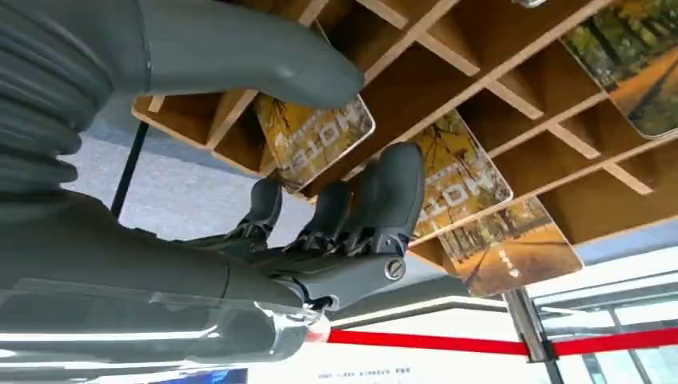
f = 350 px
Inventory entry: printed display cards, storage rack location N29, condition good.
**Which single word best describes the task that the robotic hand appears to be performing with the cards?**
Sorting

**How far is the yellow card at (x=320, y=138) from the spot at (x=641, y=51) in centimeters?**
The distance from the yellow card at (x=320, y=138) to the spot at (x=641, y=51) is 10.9 cm.

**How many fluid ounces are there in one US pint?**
There are 16 US fluid ounces in one US pint.

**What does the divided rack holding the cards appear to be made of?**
Wood or a wood-like board

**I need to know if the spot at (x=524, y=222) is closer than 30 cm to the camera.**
yes

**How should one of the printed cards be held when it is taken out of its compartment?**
It should be gripped gently by its edges so that it does not bend or become scratched.

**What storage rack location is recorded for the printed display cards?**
Location N29

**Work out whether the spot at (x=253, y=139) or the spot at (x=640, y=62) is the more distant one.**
From the camera's viewpoint, the farther of the spot at (x=253, y=139) and the spot at (x=640, y=62) is the spot at (x=253, y=139).

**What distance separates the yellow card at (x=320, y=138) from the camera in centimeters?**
The image puts the yellow card at (x=320, y=138) at a depth of 13.5 cm.

